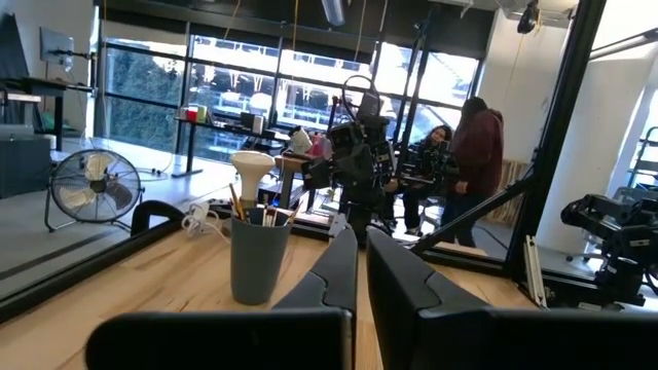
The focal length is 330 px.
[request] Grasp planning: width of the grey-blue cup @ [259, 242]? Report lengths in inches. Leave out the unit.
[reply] 2.7
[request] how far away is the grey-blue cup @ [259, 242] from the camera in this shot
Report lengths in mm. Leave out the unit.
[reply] 433
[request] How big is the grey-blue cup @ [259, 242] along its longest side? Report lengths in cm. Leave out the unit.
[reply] 13.6
